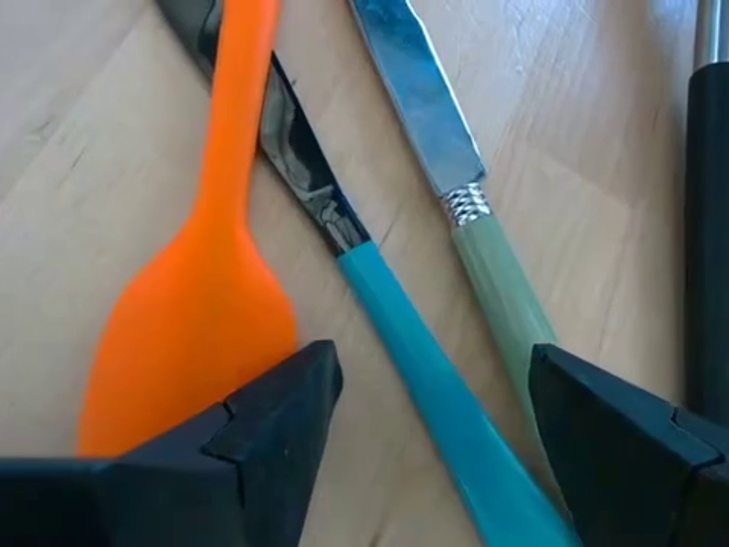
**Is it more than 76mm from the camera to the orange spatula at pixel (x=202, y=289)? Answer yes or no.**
Yes.

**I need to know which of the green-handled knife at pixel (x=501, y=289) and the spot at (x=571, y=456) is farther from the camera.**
The green-handled knife at pixel (x=501, y=289).

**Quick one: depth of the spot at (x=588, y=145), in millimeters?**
123mm.

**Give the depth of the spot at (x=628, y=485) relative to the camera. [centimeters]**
6.8cm.

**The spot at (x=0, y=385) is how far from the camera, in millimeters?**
86mm.

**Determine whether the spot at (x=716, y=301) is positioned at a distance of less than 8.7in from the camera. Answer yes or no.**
Yes.

